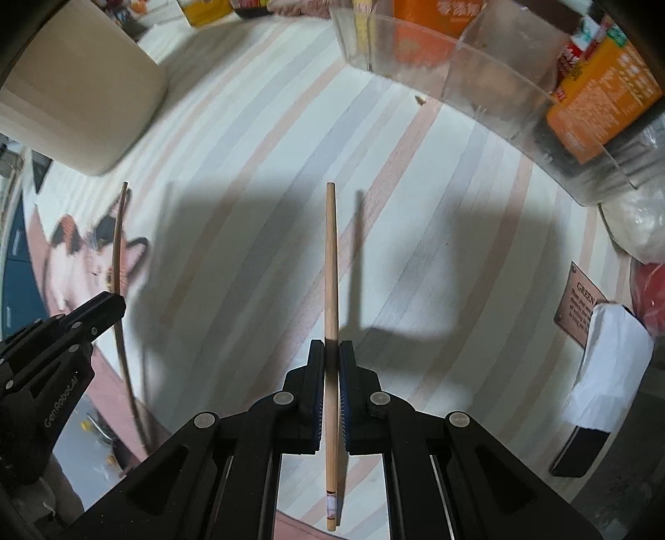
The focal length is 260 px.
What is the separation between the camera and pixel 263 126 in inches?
6.78

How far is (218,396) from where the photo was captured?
0.17m

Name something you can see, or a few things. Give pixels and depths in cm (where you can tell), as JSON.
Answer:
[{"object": "striped mat", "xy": [437, 232], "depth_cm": 15.4}, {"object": "clear acrylic organizer", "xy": [477, 83]}]

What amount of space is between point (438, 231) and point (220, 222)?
0.493ft

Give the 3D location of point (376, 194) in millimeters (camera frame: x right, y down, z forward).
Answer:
(30, -56, 160)

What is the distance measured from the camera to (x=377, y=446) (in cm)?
6.9

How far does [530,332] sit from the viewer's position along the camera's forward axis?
0.14 m

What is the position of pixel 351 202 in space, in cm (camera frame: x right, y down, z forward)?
(1.4, -5.0, 16.3)

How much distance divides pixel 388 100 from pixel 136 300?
0.27 metres

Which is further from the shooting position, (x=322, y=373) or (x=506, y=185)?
(x=506, y=185)

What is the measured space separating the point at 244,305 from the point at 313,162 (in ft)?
0.36

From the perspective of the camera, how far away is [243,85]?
0.18 meters

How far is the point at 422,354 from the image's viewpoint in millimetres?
154

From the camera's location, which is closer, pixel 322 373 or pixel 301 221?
pixel 322 373

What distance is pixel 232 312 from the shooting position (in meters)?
0.17

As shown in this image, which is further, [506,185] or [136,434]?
[136,434]

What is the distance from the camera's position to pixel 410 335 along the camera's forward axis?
6.11 inches

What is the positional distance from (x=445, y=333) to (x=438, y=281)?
0.112 feet
